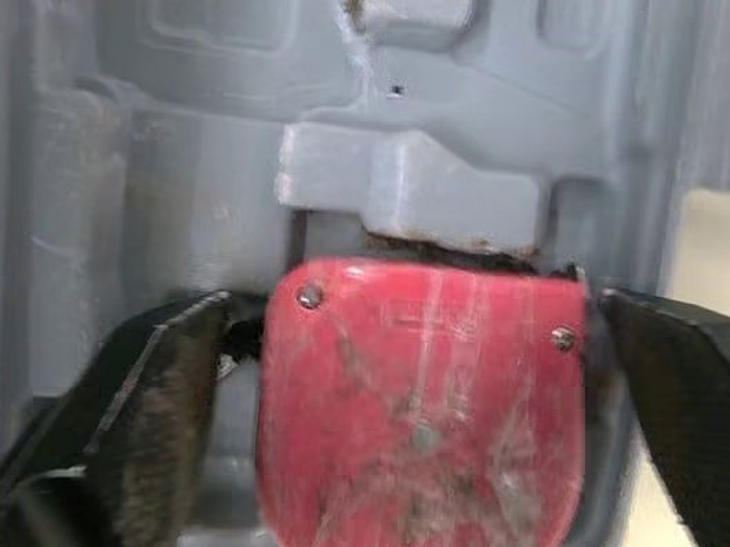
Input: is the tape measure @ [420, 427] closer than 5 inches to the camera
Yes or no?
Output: yes
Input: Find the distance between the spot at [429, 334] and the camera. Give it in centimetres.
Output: Seen from the camera, the spot at [429, 334] lies at a depth of 8.7 centimetres.
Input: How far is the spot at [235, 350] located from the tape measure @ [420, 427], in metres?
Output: Going straight from the spot at [235, 350] to the tape measure @ [420, 427] covers 0.038 metres.
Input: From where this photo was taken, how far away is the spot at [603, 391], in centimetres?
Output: From where the picture was taken, the spot at [603, 391] is about 10.4 centimetres away.
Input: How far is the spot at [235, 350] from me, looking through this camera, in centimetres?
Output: The range from the camera to the spot at [235, 350] is 10.1 centimetres.
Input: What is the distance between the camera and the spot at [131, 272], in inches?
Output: Measured from the camera, the spot at [131, 272] is 3.8 inches away.
